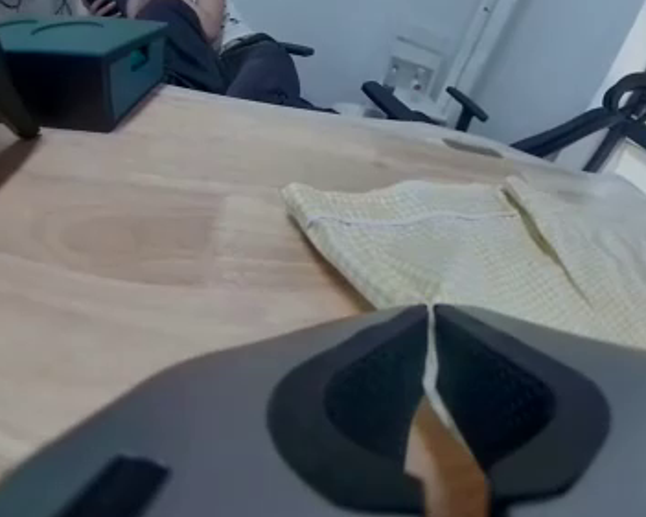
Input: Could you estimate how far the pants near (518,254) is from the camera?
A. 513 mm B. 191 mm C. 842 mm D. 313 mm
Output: B
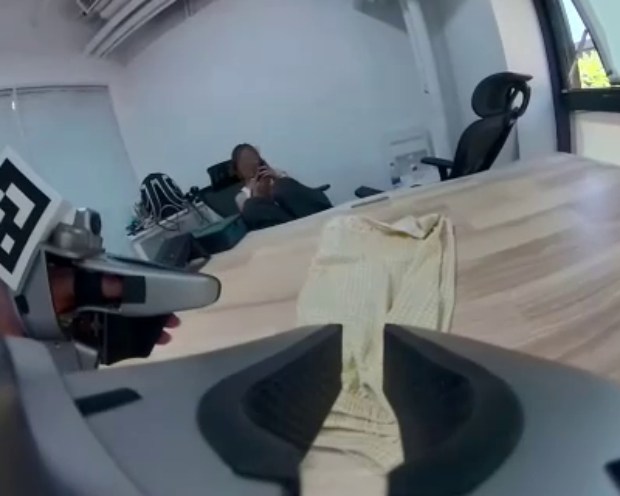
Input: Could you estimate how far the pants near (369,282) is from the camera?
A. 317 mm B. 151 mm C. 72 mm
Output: A
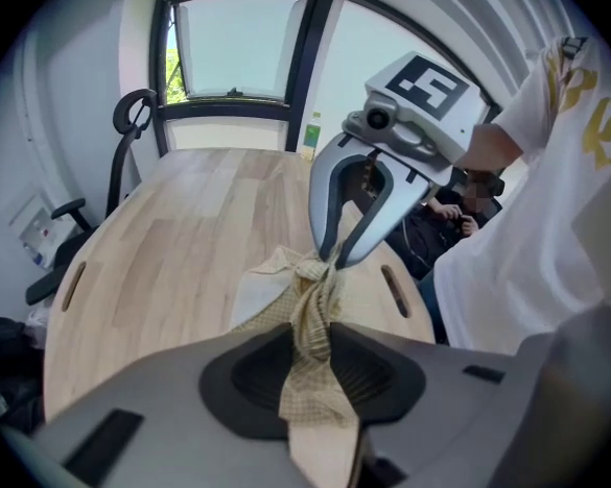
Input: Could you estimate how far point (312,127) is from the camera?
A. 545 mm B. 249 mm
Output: A
